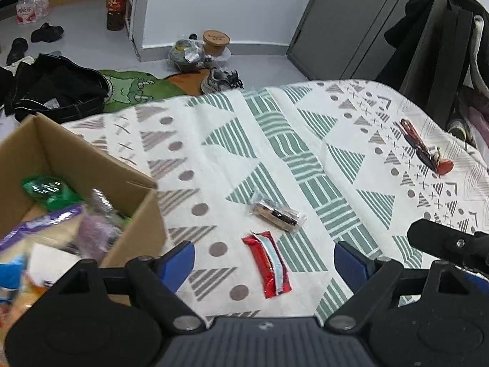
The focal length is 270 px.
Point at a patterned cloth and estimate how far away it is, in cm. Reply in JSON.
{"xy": [304, 164], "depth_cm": 35.7}
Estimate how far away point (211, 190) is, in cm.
28.9
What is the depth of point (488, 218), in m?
0.436
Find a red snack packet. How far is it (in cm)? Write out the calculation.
Position in the image: (268, 270)
Opposite edges: (257, 267), (282, 257)
Apparent size = sqrt((282 - 257)^2 + (267 - 257)^2) = 27 px
Physical size: about 2.7 cm
Depth = focal length * physical size / apparent size = 270 * 2.7 / 27 = 27.0 cm
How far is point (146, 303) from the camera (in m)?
0.068
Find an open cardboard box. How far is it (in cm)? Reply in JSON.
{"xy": [140, 229], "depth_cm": 16.4}
